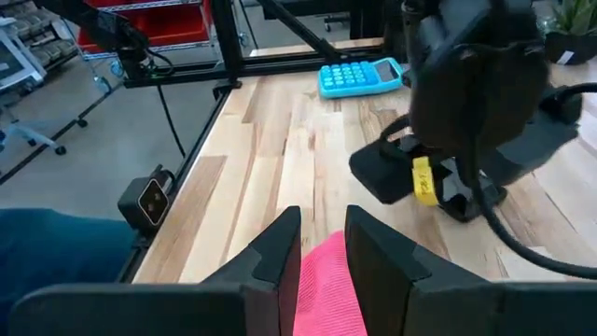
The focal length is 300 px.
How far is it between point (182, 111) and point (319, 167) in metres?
2.588

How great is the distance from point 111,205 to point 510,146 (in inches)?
85.55

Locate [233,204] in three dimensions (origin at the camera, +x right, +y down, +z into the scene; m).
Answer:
(-0.079, 0.045, 0.385)

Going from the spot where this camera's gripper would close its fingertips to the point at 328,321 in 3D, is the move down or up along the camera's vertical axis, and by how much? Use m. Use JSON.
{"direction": "down", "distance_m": 0.087}

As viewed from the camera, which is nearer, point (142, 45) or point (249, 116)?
point (249, 116)

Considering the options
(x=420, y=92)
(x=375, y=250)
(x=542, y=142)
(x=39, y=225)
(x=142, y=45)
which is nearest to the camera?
(x=375, y=250)

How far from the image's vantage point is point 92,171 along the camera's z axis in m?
2.248

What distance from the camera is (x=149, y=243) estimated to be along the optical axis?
1.141ft

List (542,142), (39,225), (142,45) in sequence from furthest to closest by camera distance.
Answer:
1. (142,45)
2. (39,225)
3. (542,142)

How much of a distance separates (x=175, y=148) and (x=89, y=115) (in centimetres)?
140.7

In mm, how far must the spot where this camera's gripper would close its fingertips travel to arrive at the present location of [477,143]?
116

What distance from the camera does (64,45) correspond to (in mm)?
3964

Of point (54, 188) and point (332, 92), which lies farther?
point (54, 188)

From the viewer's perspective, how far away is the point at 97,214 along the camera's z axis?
6.138ft

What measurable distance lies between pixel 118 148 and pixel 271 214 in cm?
252.8

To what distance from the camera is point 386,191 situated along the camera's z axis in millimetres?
256

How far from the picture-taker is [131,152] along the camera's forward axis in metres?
2.375

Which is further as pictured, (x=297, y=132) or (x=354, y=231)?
(x=297, y=132)

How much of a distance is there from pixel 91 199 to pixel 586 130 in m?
2.372

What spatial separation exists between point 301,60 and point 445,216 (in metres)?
0.513

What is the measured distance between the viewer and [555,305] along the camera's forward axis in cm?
3.4

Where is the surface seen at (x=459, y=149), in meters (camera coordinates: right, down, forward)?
(0.097, -0.012, 0.179)

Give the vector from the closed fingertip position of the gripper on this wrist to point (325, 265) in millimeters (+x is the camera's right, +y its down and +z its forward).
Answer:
(12, 57, 130)

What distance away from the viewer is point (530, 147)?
206 mm

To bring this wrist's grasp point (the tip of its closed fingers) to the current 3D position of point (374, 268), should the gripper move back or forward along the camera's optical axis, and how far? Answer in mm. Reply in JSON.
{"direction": "back", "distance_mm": 32}

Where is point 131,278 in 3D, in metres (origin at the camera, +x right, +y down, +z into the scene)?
(-0.174, 0.115, 0.317)

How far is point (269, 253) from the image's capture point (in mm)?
69
